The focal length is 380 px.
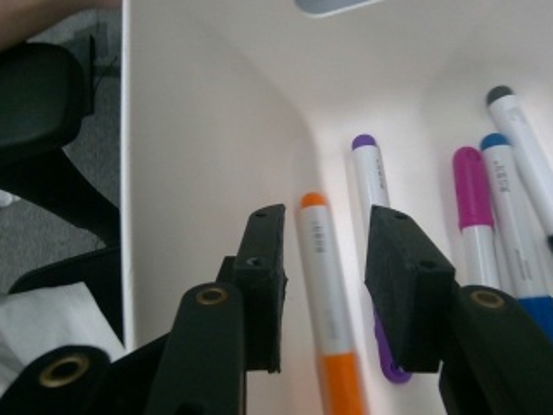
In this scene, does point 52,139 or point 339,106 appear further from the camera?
point 52,139

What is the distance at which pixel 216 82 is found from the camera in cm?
15.6

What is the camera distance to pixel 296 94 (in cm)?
21.0

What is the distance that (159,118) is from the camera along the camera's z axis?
0.110 meters

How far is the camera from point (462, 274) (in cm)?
19.5

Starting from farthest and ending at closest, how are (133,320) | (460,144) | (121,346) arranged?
(121,346) > (460,144) > (133,320)

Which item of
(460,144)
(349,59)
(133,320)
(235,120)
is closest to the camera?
(133,320)

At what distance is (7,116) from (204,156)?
0.690 ft

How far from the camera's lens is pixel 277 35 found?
0.169 metres

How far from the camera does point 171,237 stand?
102 millimetres

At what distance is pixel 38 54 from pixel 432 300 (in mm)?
318

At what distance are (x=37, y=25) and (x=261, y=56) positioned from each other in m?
0.198

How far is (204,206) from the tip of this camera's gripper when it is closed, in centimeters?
4.0

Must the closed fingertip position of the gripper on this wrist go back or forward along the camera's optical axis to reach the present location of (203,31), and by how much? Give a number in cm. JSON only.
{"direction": "forward", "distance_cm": 3.4}

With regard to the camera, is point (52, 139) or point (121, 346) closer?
point (52, 139)

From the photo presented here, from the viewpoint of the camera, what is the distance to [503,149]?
19.6 centimetres

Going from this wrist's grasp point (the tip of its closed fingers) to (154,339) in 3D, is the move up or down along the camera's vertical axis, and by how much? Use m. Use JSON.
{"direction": "down", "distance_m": 0.019}

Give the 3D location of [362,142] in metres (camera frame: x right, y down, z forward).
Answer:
(0.051, -0.038, 0.220)

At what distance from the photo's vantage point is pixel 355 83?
0.208 metres

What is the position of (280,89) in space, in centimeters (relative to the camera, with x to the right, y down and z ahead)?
(0.3, -6.4, 20.2)

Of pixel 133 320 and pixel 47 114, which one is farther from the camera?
pixel 47 114

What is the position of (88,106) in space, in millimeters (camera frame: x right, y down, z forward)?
(-574, -311, 1170)

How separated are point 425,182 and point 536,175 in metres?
0.055

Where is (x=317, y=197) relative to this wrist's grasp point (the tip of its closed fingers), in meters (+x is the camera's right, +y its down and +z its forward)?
(0.011, -0.012, 0.108)

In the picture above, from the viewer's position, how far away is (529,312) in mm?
171

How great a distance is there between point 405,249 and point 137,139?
2.76 inches

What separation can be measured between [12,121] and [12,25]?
68mm
